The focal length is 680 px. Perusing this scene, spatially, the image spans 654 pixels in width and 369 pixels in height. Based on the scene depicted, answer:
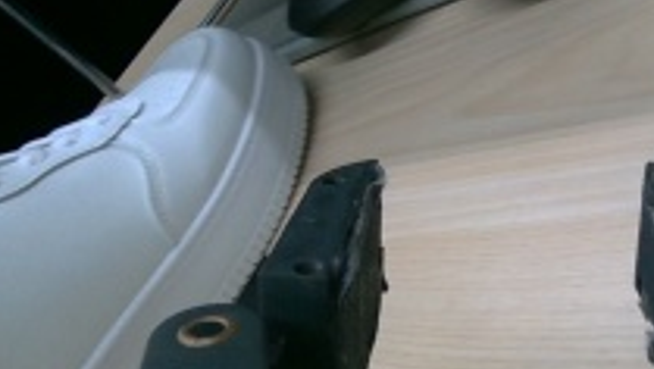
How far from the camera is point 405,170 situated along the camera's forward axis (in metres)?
0.25

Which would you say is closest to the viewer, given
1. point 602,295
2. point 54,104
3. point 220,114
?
point 602,295

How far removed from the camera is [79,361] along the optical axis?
9.28 inches

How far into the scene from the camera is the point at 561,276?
0.541 ft

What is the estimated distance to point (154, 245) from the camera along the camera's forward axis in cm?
25.6

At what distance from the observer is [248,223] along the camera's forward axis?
27.6 cm

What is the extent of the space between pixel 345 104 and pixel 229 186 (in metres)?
0.07

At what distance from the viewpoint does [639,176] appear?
0.17 meters

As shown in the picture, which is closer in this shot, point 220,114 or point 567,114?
point 567,114

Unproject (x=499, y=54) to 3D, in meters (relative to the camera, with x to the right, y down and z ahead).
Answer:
(0.065, -0.049, 0.249)

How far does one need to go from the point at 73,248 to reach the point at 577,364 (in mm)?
169

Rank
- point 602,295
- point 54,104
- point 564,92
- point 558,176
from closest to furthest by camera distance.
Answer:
point 602,295 → point 558,176 → point 564,92 → point 54,104

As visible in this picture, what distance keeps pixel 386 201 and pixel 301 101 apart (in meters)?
0.10

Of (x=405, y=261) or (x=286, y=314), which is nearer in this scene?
(x=286, y=314)

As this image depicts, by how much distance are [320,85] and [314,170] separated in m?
0.07

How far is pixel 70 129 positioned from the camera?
0.29m

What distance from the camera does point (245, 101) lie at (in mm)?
298

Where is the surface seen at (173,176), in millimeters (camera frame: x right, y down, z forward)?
(-55, -3, 268)

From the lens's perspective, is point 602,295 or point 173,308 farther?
point 173,308

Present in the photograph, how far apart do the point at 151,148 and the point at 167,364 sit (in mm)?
214

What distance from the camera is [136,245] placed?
25.3cm

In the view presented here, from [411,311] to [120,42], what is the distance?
1427mm

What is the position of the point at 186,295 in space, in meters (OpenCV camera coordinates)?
(-0.049, 0.040, 0.258)
